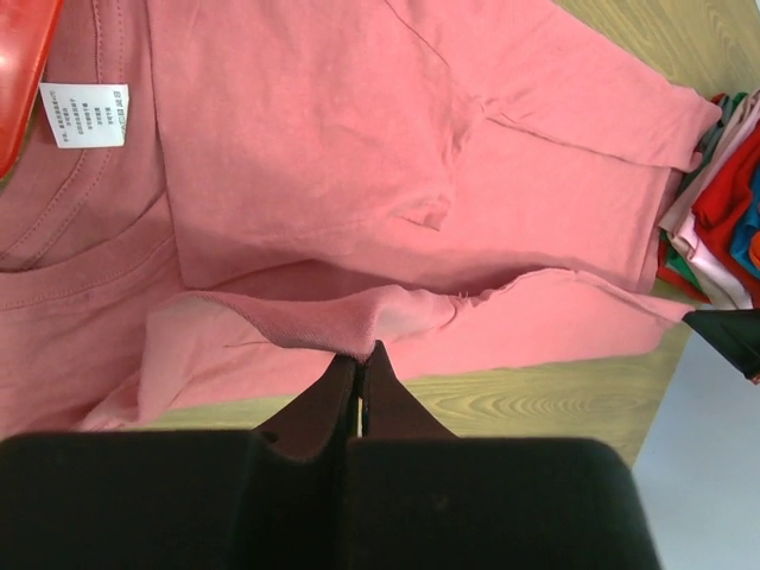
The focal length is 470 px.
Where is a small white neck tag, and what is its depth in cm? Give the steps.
Position in the image: (86, 113)
Endpoints: (84, 84), (84, 147)
Size in the image = 147 - 84 = 63 px
Physical size ≈ 2.6 cm
Depth = focal length × physical size / size in the image = 470 × 2.6 / 63 = 19.4 cm
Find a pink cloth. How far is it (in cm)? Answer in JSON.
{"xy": [397, 172], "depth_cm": 29.7}
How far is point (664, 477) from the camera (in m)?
0.748
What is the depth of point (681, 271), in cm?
55.6
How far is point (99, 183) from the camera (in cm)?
20.9
